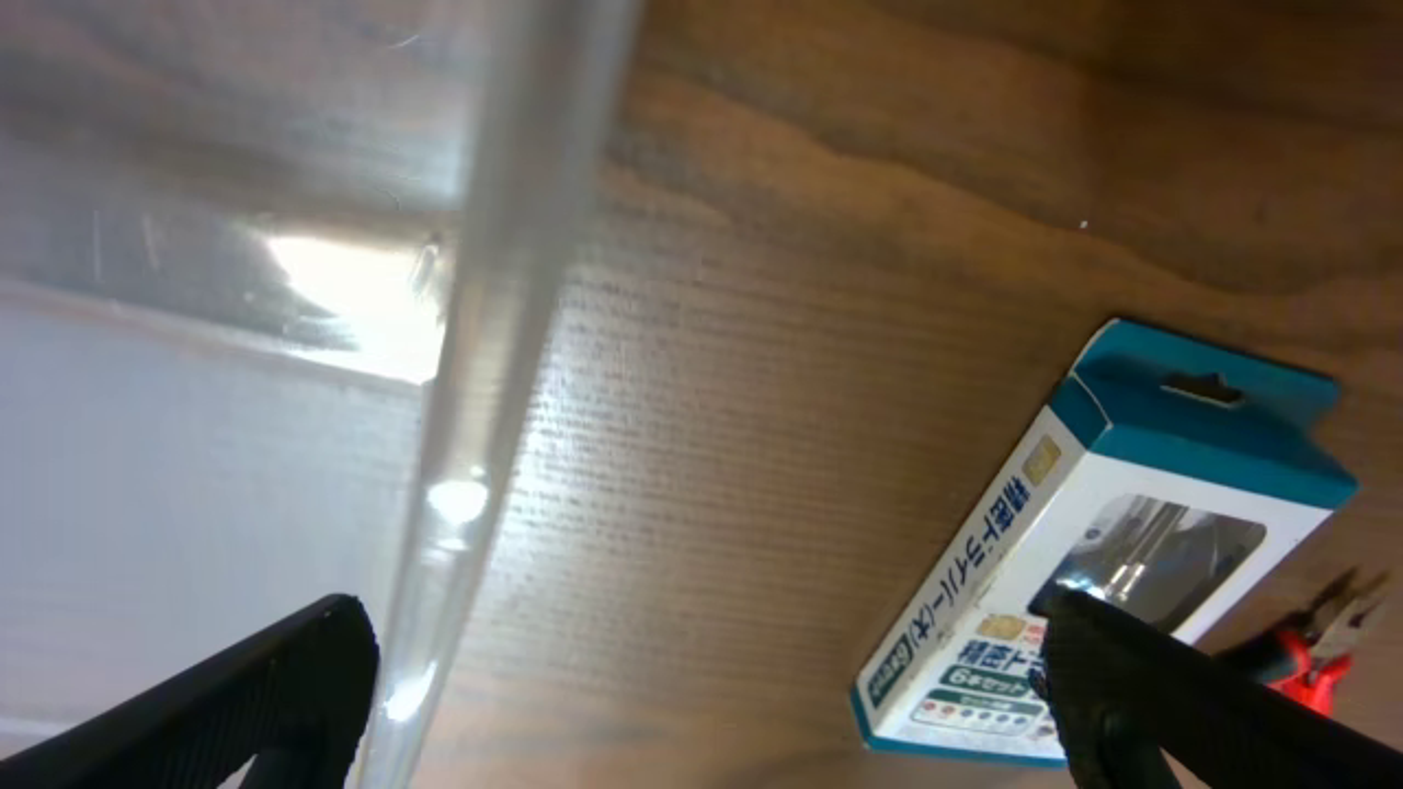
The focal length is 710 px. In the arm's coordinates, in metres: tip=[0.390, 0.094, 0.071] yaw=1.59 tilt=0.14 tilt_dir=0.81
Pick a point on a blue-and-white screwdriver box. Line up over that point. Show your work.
Blue-and-white screwdriver box: pixel (1167, 483)
Going straight down, the gripper lands at: (660, 361)
Gap right in the image ≈ 0.119 m
Gap up in the image ≈ -0.025 m
Image right, in the arm's axes = (cos(yaw), sin(yaw)) = (cos(1.59), sin(1.59)) = (-0.019, 1.000)
Image up, in the arm's axes = (-sin(yaw), cos(yaw)) = (-1.000, -0.019)
Move = gap right * image right + gap up * image up = 0.119 * (-0.019, 1.000) + (-0.025) * (-1.000, -0.019) = (0.023, 0.119) m
New position = tip + move = (0.390, 0.094) + (0.023, 0.119) = (0.413, 0.213) m
Distance to move = sqrt(0.023^2 + 0.119^2) = 0.121 m
Lined up before moving (within 0.02 m)? 0.121 >= 0.02, so no
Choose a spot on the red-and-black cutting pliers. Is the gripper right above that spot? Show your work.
Red-and-black cutting pliers: pixel (1294, 658)
Going straight down, the gripper lands at: (660, 361)
Gap right in the image ≈ 0.204 m
Gap up in the image ≈ -0.113 m
Image right, in the arm's axes = (cos(yaw), sin(yaw)) = (cos(1.59), sin(1.59)) = (-0.019, 1.000)
Image up, in the arm's axes = (-sin(yaw), cos(yaw)) = (-1.000, -0.019)
Move = gap right * image right + gap up * image up = 0.204 * (-0.019, 1.000) + (-0.113) * (-1.000, -0.019) = (0.109, 0.206) m
New position = tip + move = (0.390, 0.094) + (0.109, 0.206) = (0.499, 0.300) m
Distance to move = sqrt(0.109^2 + 0.206^2) = 0.233 m
Lined up (within 0.02 m)? 0.233 >= 0.02, so no
